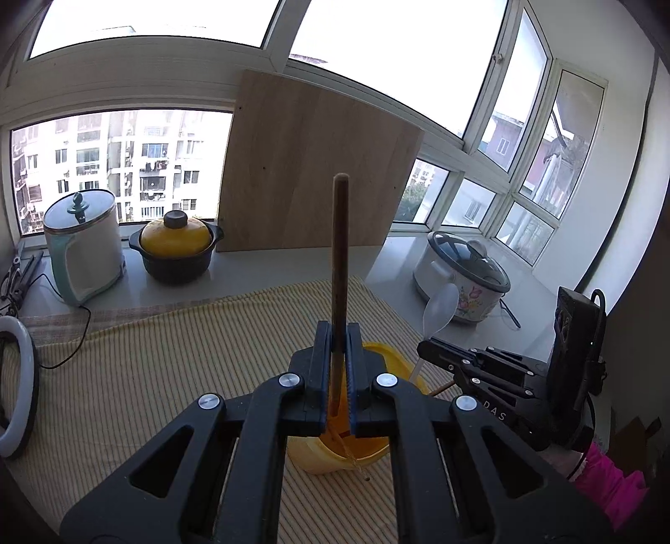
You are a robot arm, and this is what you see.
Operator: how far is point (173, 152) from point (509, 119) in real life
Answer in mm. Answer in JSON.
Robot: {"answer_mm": 1585}
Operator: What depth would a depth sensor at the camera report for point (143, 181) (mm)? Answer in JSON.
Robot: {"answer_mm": 455}
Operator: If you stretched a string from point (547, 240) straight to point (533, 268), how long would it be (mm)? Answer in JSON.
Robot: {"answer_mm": 218}
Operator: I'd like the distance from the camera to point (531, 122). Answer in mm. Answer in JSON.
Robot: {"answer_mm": 1123}
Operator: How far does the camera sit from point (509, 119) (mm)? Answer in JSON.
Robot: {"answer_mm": 1045}
